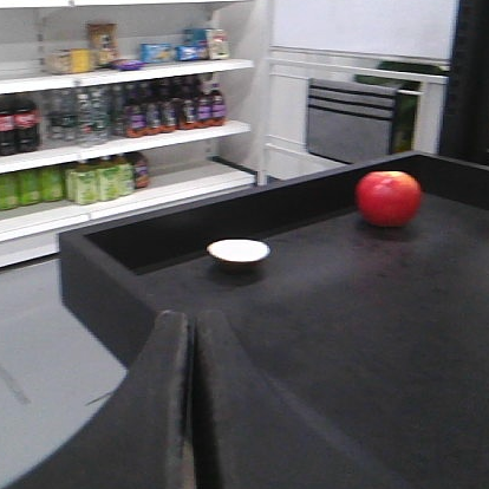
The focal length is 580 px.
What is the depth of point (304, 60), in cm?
245.3
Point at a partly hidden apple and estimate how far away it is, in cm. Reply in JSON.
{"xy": [389, 195], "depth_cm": 89.3}
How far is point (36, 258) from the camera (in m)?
2.504
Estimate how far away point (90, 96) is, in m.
2.551
